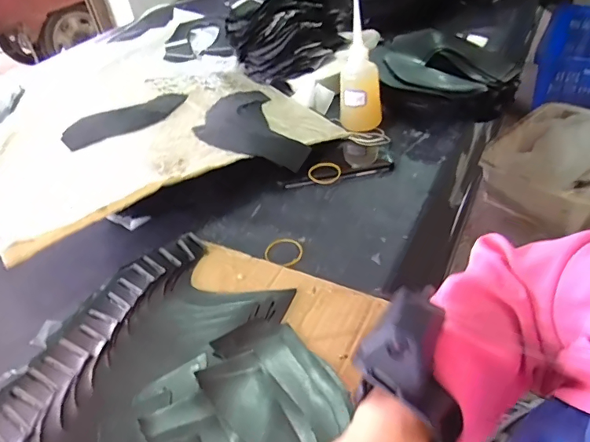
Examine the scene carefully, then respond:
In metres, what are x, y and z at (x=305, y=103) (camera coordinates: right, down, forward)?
(0.019, -0.202, 0.770)

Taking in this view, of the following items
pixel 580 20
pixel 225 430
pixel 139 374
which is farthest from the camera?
pixel 580 20

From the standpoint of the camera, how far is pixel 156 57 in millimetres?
1078

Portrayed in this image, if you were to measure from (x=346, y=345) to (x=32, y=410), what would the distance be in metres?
0.285

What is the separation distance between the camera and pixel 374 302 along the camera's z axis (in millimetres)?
447

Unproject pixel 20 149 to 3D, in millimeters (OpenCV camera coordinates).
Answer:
(-390, -101, 640)

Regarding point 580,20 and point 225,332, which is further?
point 580,20

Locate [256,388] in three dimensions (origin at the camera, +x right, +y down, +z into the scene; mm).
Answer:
(-33, 145, 390)

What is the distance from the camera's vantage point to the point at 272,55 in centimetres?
81.6

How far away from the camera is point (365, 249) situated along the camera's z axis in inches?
20.45

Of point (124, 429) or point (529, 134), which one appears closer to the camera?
point (124, 429)

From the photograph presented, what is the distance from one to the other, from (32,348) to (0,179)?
0.254 meters

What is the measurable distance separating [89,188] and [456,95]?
515 millimetres

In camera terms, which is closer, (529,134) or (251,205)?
(251,205)

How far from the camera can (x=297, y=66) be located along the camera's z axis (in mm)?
797

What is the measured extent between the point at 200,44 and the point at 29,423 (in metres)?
0.930

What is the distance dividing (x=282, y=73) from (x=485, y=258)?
22.38 inches

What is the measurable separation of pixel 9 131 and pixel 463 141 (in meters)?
0.693

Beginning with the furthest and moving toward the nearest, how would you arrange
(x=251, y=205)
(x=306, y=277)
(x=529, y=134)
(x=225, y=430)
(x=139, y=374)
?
1. (x=529, y=134)
2. (x=251, y=205)
3. (x=306, y=277)
4. (x=139, y=374)
5. (x=225, y=430)

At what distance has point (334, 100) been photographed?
2.526 ft

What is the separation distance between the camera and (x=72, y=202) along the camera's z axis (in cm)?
52.4

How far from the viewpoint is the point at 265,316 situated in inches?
17.51

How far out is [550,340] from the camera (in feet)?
0.934
